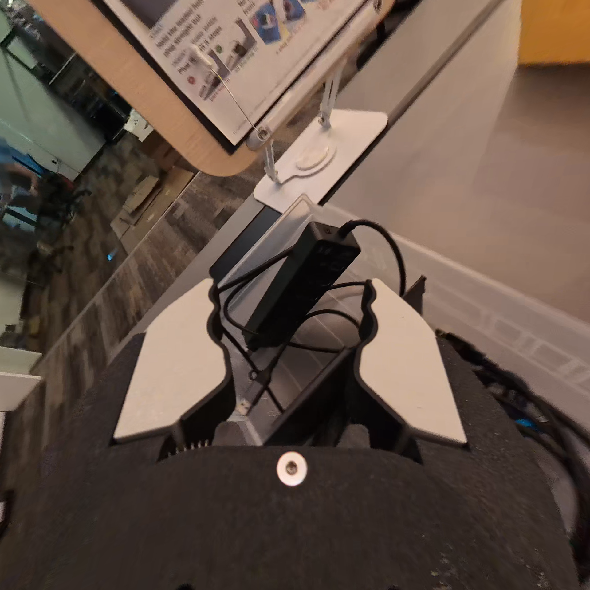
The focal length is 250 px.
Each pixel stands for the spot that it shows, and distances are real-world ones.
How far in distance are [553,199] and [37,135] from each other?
7.359 meters

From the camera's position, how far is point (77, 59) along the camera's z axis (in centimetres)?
432.6

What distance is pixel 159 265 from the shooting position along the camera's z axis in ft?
6.812

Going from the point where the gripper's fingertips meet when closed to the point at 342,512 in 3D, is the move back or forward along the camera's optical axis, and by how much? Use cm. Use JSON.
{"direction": "back", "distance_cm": 10.0}

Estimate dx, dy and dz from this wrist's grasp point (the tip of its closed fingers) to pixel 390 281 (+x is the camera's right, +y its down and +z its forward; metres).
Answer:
(0.107, -0.006, 0.131)

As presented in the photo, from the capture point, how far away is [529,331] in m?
0.143

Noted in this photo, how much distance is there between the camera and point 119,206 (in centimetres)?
328.8

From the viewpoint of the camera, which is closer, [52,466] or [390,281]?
[52,466]

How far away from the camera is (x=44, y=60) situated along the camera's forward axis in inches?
167.61

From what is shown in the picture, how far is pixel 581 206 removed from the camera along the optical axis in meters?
0.223

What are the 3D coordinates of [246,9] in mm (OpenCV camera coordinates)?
(-48, -282, 244)

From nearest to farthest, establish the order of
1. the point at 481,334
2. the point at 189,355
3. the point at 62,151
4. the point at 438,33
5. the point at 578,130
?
the point at 189,355 < the point at 481,334 < the point at 578,130 < the point at 438,33 < the point at 62,151

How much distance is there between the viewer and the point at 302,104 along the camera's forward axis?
289 mm

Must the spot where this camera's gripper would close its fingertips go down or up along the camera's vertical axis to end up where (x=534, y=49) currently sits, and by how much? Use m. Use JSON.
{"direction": "up", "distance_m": 0.285}

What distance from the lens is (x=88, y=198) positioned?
4.353 metres

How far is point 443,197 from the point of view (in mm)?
292

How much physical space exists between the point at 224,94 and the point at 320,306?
25.2cm

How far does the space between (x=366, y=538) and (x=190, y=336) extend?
71 mm

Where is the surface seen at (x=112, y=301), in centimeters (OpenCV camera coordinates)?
(-165.9, 5.7, 224.4)

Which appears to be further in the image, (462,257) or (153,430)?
(462,257)

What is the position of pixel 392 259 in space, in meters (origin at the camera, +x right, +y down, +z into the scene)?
(0.082, -0.030, 0.208)

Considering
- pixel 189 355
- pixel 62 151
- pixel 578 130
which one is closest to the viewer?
pixel 189 355

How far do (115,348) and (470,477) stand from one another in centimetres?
233.7

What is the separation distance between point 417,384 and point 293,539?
0.160ft

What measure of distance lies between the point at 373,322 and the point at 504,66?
46.6cm

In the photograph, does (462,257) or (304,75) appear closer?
(462,257)

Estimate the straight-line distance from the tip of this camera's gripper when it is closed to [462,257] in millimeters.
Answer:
207
